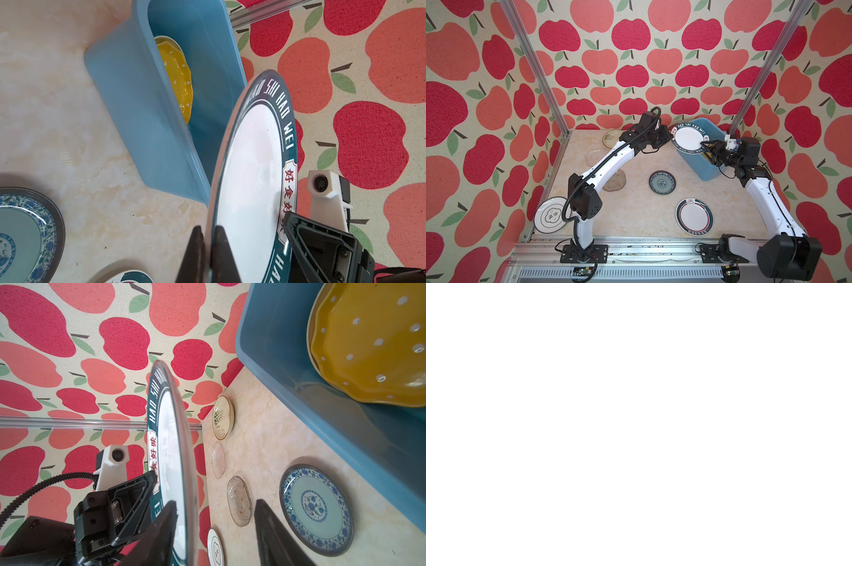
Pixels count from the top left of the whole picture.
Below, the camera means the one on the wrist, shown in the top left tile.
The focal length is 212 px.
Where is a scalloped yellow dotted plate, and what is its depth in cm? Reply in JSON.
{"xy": [175, 77], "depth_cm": 46.2}
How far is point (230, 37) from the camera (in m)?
0.412
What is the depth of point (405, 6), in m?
0.454
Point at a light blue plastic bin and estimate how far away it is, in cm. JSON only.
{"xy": [138, 100], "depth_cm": 31.1}
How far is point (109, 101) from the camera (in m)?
0.364
